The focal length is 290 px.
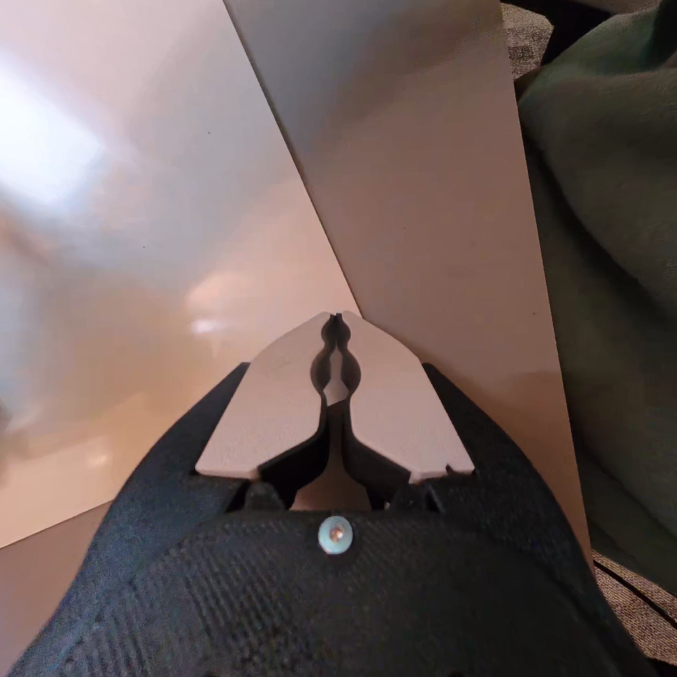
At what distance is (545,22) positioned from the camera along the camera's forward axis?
976 mm

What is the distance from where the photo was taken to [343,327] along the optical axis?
11.7cm

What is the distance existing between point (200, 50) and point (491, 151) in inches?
6.75

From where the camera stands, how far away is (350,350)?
102 mm

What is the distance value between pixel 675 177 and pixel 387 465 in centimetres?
15.5

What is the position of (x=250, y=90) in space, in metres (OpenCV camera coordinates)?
(-0.049, -0.138, 0.159)

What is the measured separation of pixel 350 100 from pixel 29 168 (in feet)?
0.590

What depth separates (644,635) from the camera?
2.677ft

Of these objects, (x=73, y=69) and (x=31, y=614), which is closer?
(x=31, y=614)

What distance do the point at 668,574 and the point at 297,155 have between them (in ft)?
0.930

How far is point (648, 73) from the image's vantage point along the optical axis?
119 millimetres

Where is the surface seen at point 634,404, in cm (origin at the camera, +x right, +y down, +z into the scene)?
(13.2, 2.9, 12.9)

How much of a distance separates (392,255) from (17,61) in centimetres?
23.9

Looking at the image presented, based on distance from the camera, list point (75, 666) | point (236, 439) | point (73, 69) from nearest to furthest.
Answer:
point (75, 666) → point (236, 439) → point (73, 69)

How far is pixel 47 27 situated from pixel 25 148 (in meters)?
0.074

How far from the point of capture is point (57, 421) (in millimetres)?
145

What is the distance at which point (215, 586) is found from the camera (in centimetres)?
4.4

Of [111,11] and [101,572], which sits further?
[111,11]

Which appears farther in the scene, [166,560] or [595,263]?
[595,263]

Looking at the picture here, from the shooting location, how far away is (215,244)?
0.152 m

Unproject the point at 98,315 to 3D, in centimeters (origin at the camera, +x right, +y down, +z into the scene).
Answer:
(-12.5, -1.2, 15.0)

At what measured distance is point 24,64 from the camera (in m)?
0.162

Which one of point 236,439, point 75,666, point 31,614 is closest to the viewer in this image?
point 75,666
